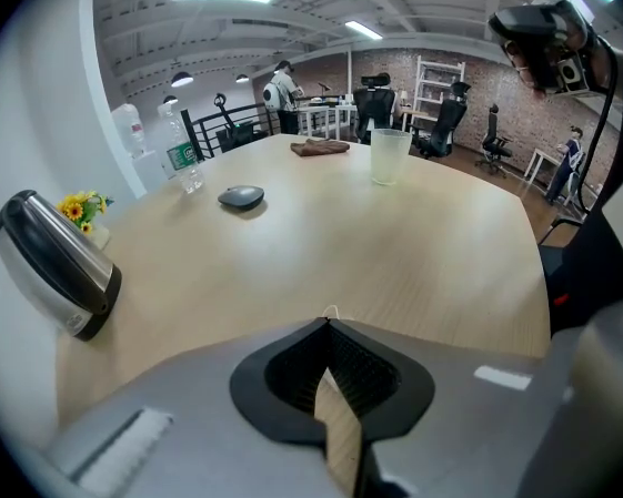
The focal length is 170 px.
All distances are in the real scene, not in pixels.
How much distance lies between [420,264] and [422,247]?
1.17 inches

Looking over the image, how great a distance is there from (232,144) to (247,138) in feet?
0.778

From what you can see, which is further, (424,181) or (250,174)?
(250,174)

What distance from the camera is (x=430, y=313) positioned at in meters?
0.137

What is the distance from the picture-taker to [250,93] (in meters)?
4.340

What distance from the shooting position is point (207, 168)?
511 mm

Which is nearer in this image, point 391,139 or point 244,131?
point 391,139

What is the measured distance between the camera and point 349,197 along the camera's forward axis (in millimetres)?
285

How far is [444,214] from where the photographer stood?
0.766ft

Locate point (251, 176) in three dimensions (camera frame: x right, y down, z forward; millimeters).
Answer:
(-153, -181, 393)

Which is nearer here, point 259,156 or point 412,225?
point 412,225

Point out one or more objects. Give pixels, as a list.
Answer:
- kettle [57,264]

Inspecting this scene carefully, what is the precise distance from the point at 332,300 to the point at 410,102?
5.156 metres

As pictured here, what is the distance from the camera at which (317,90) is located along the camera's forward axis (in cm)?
396.6

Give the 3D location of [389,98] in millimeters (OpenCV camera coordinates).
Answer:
(876, -1759, 1408)

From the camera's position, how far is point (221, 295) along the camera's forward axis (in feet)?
0.583

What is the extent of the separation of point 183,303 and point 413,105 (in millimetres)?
5000

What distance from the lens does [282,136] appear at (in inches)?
27.02
